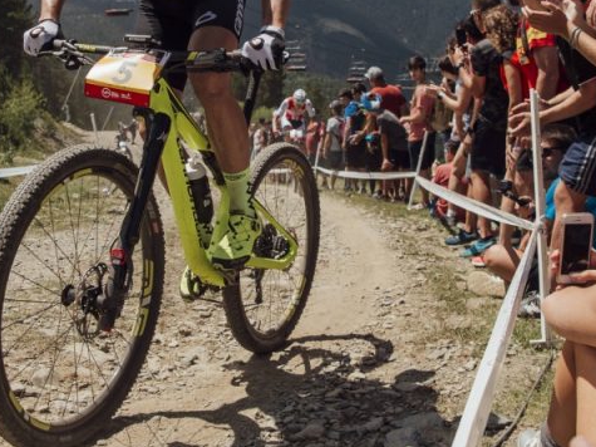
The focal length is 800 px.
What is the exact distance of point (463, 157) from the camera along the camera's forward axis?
9881 millimetres

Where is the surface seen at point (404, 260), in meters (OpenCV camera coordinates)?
(1.03, 0.35, 7.93)

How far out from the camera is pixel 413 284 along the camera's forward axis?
6.82m

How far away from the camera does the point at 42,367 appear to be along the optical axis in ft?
14.2

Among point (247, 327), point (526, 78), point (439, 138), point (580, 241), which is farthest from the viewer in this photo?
point (439, 138)

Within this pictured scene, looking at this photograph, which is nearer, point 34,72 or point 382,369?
point 382,369

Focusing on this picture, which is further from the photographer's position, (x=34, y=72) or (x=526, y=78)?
(x=34, y=72)

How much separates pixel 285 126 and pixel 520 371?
57.4ft

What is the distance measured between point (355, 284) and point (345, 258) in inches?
48.1

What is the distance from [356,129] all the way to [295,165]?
401 inches

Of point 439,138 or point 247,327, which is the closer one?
point 247,327

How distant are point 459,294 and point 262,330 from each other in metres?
1.89

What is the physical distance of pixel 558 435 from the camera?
2.76 m

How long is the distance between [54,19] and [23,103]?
23.3 meters

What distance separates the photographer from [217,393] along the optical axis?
4.49 metres

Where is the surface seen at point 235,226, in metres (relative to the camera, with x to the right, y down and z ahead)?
(-0.34, 0.01, 4.33)

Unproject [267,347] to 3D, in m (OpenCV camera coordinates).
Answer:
(-0.19, 0.76, 5.08)

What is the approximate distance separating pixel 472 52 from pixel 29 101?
21236mm

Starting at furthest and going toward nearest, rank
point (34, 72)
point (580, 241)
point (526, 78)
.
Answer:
point (34, 72) > point (526, 78) > point (580, 241)

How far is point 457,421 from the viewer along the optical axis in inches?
159

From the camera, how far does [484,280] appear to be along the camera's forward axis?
21.7 feet

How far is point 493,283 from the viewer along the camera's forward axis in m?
6.53

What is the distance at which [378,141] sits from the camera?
49.0 ft
